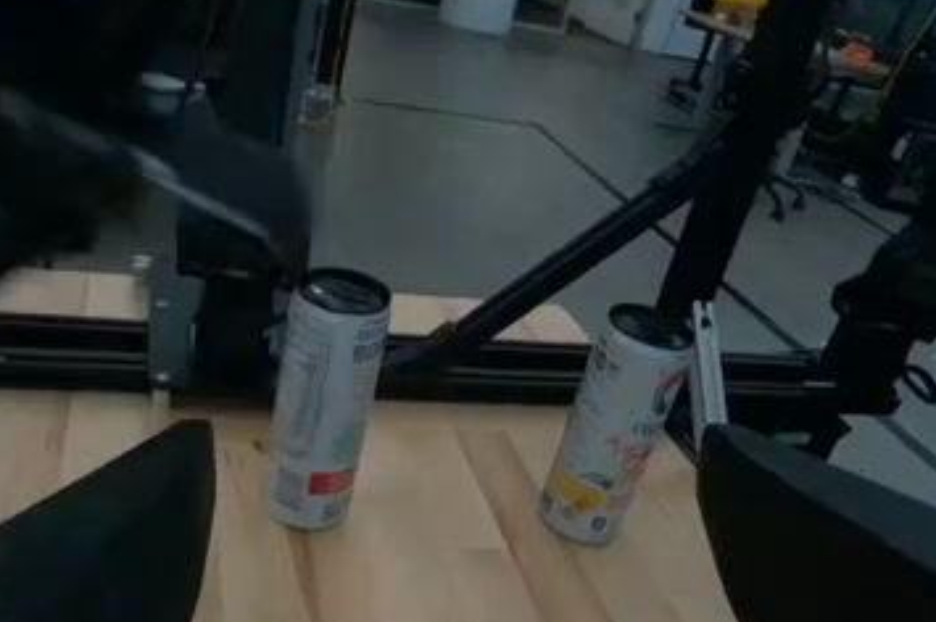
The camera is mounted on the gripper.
Robot, how far are your fingertips from the can at pixel (338, 301)? No need to be exact. Reply in plain English.
I'd put it at 0.36 m.
